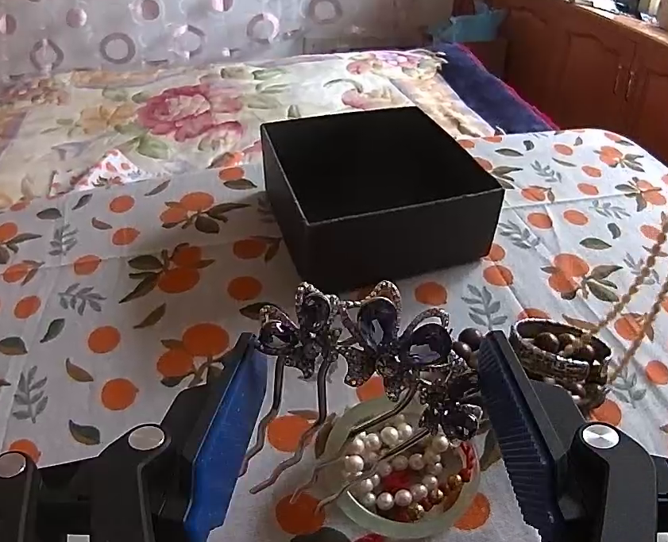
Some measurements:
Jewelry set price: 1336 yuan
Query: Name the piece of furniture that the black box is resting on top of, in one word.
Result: Table
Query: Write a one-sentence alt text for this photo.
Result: A gripper holds a jeweled hair comb above a patterned cloth with beaded jewelry and an open black box.
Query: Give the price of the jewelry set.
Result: 1336 yuan
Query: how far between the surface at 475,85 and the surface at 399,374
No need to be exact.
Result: 133 centimetres.
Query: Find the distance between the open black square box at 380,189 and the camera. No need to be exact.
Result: 38 centimetres.
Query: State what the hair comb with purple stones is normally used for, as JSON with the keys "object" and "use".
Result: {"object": "hair comb", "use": "holding and decorating hair"}
